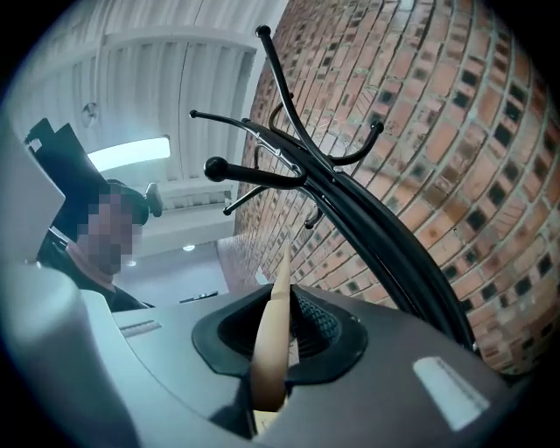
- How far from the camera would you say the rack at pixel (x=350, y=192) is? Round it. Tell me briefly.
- Estimated at 12 centimetres.
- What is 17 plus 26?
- It equals 43
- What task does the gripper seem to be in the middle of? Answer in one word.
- Reaching
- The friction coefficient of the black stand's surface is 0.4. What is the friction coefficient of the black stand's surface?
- It is 0.4
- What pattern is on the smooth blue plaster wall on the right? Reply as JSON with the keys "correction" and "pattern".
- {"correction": "The wall on the right is not smooth blue plaster; it is reddish brick.", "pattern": "rows of bricks with some darker ones"}
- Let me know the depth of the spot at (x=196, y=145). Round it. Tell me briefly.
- It's 116 centimetres away.
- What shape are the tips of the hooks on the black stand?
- The tips are round, like small balls.
